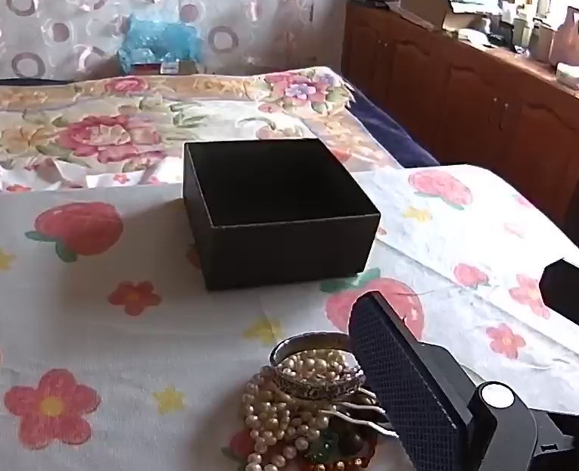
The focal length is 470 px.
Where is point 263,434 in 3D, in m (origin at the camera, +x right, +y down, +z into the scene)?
(-0.008, 0.106, 0.235)

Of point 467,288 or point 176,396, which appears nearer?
point 176,396

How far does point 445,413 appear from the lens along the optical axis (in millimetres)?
77

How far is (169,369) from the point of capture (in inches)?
10.59

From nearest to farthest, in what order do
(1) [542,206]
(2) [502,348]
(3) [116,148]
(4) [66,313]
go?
(4) [66,313]
(2) [502,348]
(3) [116,148]
(1) [542,206]

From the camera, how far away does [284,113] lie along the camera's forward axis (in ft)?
4.470

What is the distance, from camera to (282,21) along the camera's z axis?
211.6 centimetres

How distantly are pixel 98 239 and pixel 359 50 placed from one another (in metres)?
2.148

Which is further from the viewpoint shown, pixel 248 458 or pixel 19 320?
pixel 19 320

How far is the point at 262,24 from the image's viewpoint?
2088 millimetres

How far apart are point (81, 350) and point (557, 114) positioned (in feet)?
4.852

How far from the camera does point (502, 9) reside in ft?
5.500

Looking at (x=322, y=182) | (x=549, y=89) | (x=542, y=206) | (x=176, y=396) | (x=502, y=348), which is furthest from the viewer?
(x=542, y=206)

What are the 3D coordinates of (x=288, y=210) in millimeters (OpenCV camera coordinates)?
(-1, -22, 426)

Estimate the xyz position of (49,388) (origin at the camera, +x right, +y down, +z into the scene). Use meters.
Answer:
(-0.133, 0.094, 0.237)

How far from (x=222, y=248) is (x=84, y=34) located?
195.4cm

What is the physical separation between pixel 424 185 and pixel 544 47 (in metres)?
1.490

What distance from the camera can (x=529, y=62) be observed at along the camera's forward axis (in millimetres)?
1471

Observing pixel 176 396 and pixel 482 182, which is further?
pixel 482 182

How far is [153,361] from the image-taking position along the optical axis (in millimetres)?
271

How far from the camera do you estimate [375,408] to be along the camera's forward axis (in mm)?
244

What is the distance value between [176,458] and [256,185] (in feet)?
0.857

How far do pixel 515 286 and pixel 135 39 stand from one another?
6.565 feet
